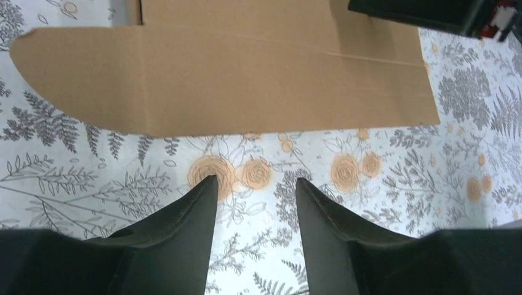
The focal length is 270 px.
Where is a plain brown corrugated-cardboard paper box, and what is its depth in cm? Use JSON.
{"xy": [229, 67], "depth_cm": 16.5}
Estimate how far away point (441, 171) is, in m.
0.366
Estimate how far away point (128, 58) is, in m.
0.140
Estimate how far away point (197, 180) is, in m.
0.215
